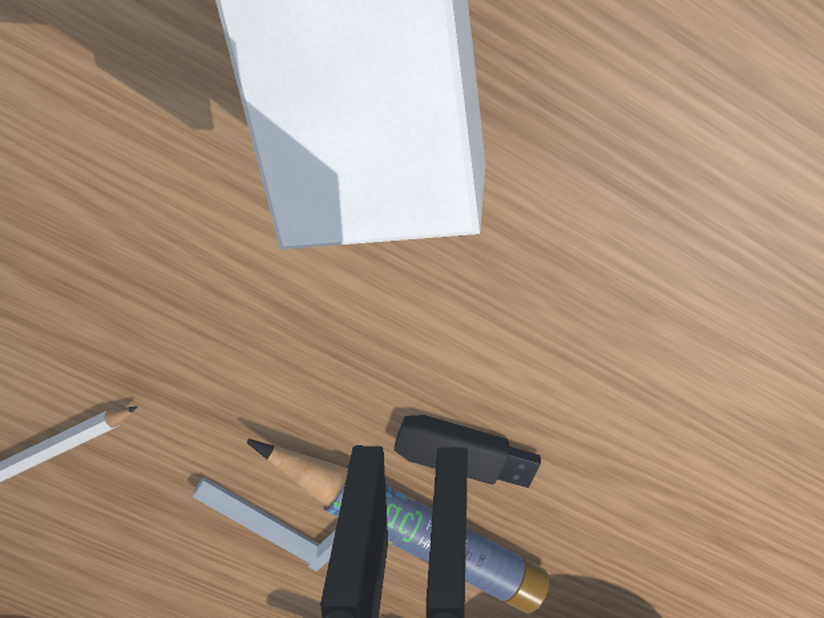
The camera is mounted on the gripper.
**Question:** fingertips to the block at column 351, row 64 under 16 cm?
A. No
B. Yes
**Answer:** B. Yes

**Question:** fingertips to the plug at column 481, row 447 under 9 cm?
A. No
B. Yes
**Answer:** A. No

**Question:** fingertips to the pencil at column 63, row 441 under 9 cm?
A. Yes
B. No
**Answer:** B. No

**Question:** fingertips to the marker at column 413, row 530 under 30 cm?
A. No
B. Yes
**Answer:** B. Yes

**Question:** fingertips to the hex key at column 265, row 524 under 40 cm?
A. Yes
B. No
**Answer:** A. Yes

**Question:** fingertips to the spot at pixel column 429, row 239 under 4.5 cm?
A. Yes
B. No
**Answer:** B. No

